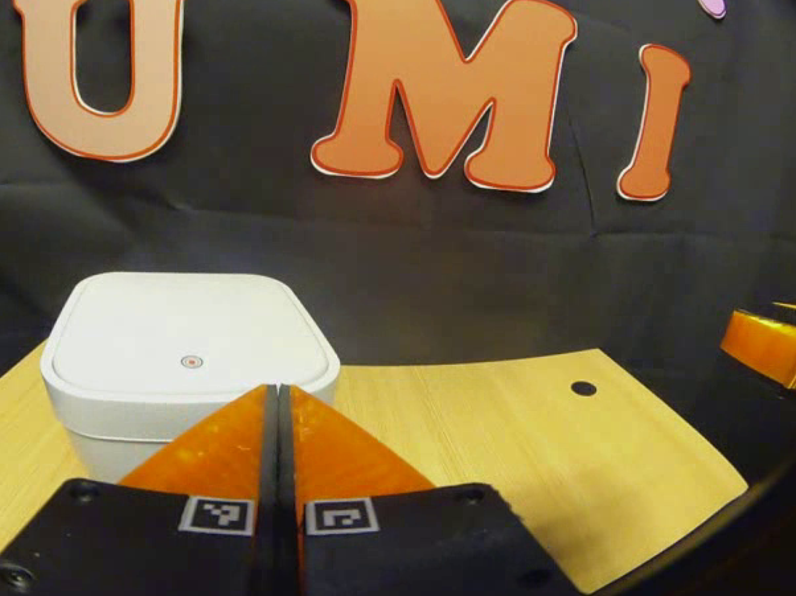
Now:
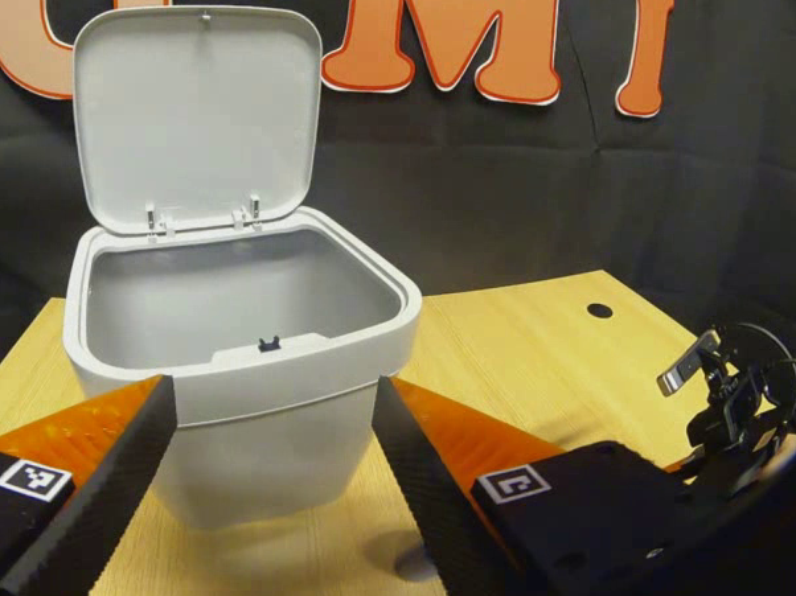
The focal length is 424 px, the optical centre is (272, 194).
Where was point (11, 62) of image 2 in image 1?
[43, 117]
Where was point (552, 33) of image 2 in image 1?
[549, 119]
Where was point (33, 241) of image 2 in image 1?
[50, 278]
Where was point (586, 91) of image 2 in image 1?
[585, 177]
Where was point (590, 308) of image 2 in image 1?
[574, 385]
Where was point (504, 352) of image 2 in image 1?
[472, 427]
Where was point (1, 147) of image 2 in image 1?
[28, 191]
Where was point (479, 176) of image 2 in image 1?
[466, 257]
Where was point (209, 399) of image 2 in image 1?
[134, 427]
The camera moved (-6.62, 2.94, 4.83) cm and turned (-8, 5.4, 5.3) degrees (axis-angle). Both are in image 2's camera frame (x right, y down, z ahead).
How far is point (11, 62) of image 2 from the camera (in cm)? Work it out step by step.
In image 1: (43, 117)
Lens distortion: too large to triangulate
Depth by eye ≈ 46.9 cm
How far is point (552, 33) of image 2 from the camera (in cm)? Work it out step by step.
In image 1: (549, 119)
Lens distortion: too large to triangulate
Depth by eye ≈ 47.3 cm
